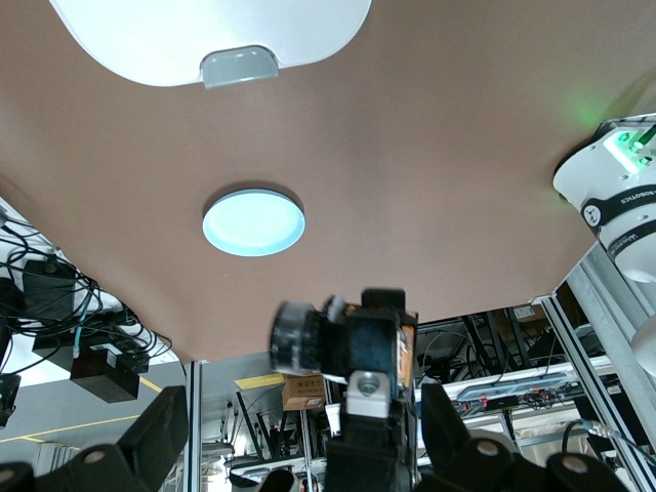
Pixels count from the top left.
how far do I still have to push forward to be even with the held switch located at (302,329)
(A) 4.4 cm (B) 8.6 cm (C) 16.8 cm
(C)
Please report the left/right offset of the held switch located at (302,329) from the gripper. I need it in cm.
Left by 1.1 cm.
